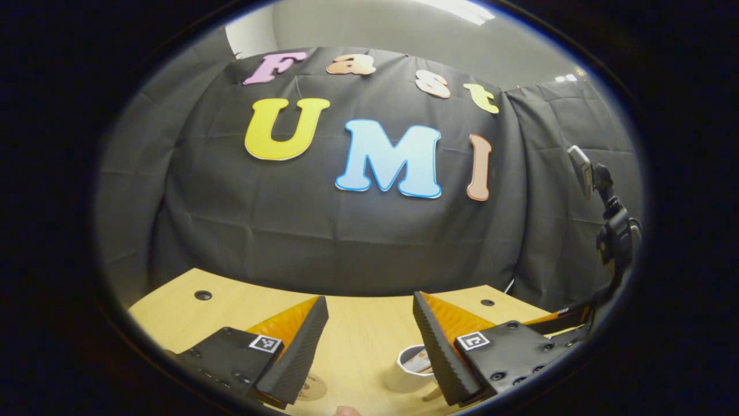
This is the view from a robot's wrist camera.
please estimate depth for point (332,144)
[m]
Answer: About 0.687 meters
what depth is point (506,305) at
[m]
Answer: About 0.465 meters
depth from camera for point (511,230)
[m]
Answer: About 0.747 meters
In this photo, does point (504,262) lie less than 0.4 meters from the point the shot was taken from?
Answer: No
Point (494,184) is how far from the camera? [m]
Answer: About 0.740 meters
